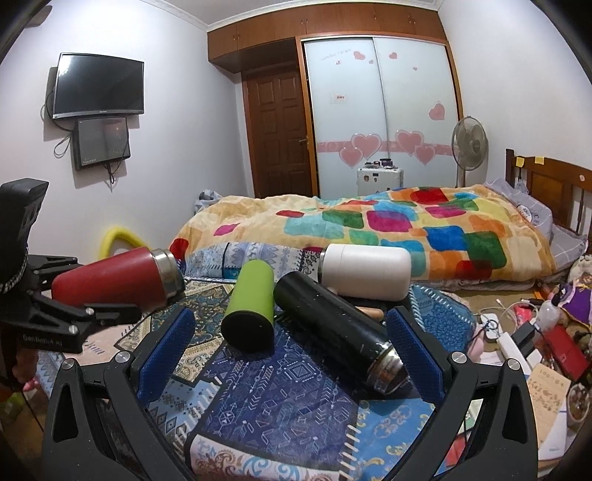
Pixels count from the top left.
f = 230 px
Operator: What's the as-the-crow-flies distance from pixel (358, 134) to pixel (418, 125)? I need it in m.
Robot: 0.595
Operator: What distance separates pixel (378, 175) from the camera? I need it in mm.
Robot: 1617
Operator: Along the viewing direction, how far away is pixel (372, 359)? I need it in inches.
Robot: 6.9
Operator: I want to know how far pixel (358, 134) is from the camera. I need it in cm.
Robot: 185.7
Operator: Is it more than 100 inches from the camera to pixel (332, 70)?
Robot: No
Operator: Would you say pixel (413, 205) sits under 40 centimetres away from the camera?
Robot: No
